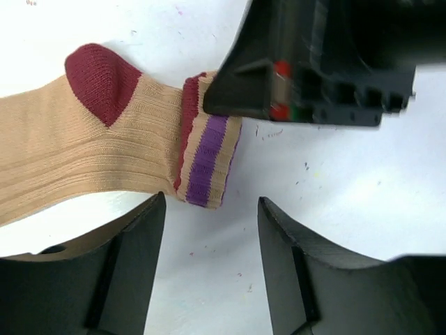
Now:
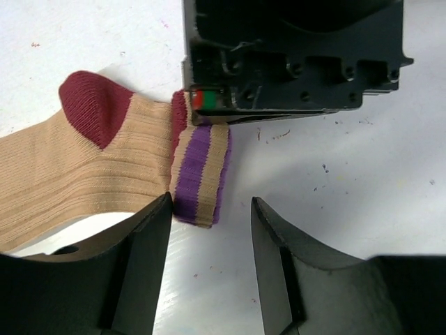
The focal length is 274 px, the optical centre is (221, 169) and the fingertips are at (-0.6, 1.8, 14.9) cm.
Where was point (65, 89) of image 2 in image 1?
[76, 61]
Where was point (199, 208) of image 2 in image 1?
[211, 193]
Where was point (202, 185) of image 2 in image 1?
[215, 172]
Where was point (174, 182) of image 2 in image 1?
[188, 167]
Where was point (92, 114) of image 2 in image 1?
[102, 90]
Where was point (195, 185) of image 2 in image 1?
[208, 172]
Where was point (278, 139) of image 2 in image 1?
[272, 137]
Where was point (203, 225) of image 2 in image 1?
[211, 208]
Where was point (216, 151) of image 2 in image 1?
[228, 141]
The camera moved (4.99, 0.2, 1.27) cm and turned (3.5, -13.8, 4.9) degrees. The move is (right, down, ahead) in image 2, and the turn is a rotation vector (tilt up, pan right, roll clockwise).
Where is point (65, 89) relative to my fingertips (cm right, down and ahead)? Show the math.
Match in image 1: (76, 61)
Lens distortion: small
Without the rotation = (76, 61) rotated by (-3.5, 13.8, -4.9) degrees = (147, 97)
Shift in x = 147 - 65 = 82 px
Pixels from centre = 147 - 221 = -74 px
Depth = (focal length * move right - pixels from centre * move ahead) / shift = (274 * 4.99 - (-74) * 1.27) / 82 = (1367.26 - (-93.98)) / 82 = 1461.24 / 82 = 17.8 cm
Right of the camera: about -10.3 cm
Down from the camera: about -5.2 cm
Offset = (right, down, depth) - fingertips = (-10.3, -5.2, 17.8) - (-0.6, 1.8, 14.9) = (-9.7, -7.0, 2.9) cm
Between the fingers? no
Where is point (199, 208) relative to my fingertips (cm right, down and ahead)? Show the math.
Match in image 1: (211, 193)
Lens distortion: small
Without the rotation = (211, 193) rotated by (-3.5, 13.8, -4.9) degrees = (281, 209)
Shift in x = 281 - 199 = 82 px
Pixels from centre = 281 - 221 = 60 px
Depth = (focal length * move right - pixels from centre * move ahead) / shift = (274 * 4.99 - 60 * 1.27) / 82 = (1367.26 - 76.2) / 82 = 1291.06 / 82 = 15.7 cm
Right of the camera = (x - centre x) * depth / focal length = (199 - 221) * 15.7 / 274 = -1.3 cm
Down from the camera = (y - centre y) * depth / focal length = (208 - 169) * 15.7 / 274 = 2.2 cm
Offset = (right, down, depth) - fingertips = (-1.3, 2.2, 15.7) - (-0.6, 1.8, 14.9) = (-0.7, 0.4, 0.8) cm
Between the fingers? yes
